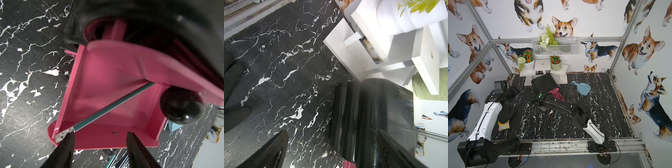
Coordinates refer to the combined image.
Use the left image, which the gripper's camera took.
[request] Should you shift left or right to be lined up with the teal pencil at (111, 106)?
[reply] Right.
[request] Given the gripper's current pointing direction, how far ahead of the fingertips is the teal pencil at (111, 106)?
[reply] The teal pencil at (111, 106) is 38 millimetres ahead.
